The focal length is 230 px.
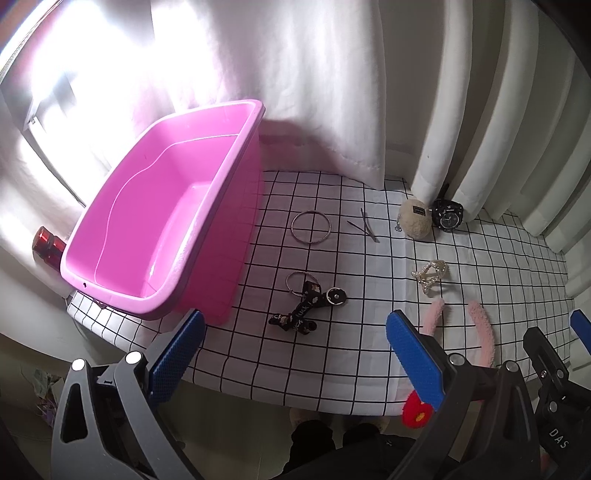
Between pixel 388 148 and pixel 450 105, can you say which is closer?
pixel 450 105

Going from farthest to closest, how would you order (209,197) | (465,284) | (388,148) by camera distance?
(388,148) → (465,284) → (209,197)

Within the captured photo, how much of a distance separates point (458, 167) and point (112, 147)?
79.7 cm

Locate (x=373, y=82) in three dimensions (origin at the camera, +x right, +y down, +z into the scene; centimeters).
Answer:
(10.4, -22.3, 23.5)

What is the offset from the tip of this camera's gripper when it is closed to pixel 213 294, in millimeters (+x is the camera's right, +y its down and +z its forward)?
(-103, 24, 135)

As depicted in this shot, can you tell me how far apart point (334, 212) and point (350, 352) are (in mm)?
249

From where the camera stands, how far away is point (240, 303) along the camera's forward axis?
34.3cm

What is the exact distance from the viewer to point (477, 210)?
1.137ft

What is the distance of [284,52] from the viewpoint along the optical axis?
0.914 feet

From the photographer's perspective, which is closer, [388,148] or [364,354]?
[364,354]

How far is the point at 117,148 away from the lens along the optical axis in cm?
41.4

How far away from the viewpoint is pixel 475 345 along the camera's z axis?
26.4 cm

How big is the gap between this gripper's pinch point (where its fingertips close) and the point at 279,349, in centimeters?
20.7

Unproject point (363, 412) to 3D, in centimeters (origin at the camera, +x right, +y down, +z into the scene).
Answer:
(9.2, 22.8, 24.1)

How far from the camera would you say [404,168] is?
16.88 inches

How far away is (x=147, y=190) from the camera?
362 mm

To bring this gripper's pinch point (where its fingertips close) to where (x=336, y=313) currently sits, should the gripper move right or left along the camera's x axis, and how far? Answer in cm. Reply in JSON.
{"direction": "right", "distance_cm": 5.9}

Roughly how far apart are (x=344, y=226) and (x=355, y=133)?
16.4cm

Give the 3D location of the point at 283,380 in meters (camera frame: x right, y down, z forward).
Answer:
(-0.018, 0.186, 0.276)

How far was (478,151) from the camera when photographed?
259 mm

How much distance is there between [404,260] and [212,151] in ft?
1.369

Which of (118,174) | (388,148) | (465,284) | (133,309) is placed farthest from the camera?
(388,148)

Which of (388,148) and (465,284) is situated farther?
(388,148)

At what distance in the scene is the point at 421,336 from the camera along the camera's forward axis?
0.080 m

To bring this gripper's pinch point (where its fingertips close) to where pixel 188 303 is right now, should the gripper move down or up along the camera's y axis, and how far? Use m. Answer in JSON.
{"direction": "down", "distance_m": 0.023}

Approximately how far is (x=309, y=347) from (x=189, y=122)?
0.447 m

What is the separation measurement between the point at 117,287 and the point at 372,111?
0.493 metres
